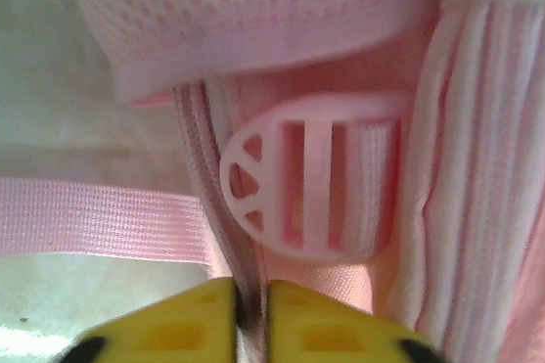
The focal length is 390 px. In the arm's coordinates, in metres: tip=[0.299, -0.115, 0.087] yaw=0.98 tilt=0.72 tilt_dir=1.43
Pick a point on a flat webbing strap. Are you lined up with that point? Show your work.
Flat webbing strap: pixel (70, 218)
Going straight down, the gripper lands at: (253, 298)
Gap right in the image ~ -0.025 m
Gap up in the image ~ 0.006 m
Image right, in the arm's axes = (cos(yaw), sin(yaw)) = (cos(0.98), sin(0.98)) = (0.557, 0.830)
Image up, in the arm's axes = (-sin(yaw), cos(yaw)) = (-0.830, 0.557)
Move = gap right * image right + gap up * image up = -0.025 * (0.557, 0.830) + 0.006 * (-0.830, 0.557) = (-0.019, -0.017) m
New position = tip + move = (0.299, -0.115) + (-0.019, -0.017) = (0.280, -0.132) m
Length of the move = sqrt((-0.019)**2 + (-0.017)**2) = 0.025 m
Lined up (within 0.02 m)? 0.025 >= 0.02, so no
